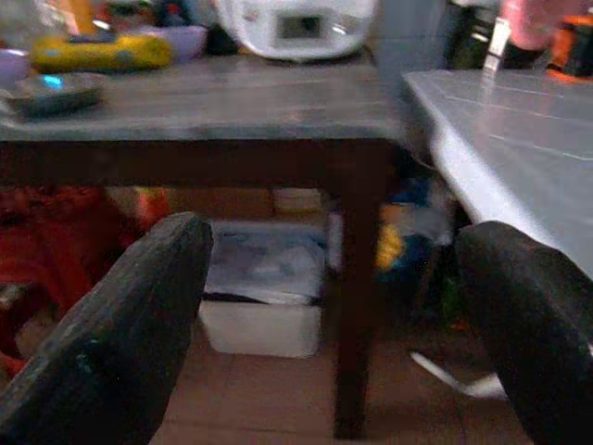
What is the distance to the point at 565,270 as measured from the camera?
2.80 inches

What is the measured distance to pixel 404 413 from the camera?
0.853 m

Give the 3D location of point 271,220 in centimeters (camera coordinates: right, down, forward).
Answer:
(-7.1, 0.6, 104.9)

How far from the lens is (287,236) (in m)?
1.003

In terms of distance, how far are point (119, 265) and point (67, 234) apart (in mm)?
857

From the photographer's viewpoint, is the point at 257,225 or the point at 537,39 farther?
the point at 257,225

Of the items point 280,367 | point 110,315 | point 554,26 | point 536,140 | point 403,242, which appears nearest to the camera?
point 110,315

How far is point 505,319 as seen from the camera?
0.258ft

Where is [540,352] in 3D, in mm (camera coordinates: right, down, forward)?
(44, 24, 68)

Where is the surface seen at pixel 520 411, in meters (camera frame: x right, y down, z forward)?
(0.045, 0.039, 0.075)

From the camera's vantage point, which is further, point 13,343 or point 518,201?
point 13,343

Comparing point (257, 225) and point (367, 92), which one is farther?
point (257, 225)

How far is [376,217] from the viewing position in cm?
49.8

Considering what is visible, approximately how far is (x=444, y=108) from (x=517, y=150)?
159mm

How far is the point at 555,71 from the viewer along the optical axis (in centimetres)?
61.7

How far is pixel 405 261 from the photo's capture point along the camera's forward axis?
2.752 feet

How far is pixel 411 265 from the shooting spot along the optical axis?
2.777ft

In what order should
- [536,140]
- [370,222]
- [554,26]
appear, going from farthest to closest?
[554,26], [370,222], [536,140]

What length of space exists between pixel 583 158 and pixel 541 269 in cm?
30.9

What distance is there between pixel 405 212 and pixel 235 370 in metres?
0.589

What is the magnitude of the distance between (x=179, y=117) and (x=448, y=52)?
2.454 ft

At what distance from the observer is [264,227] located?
1024 mm

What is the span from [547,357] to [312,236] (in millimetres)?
940
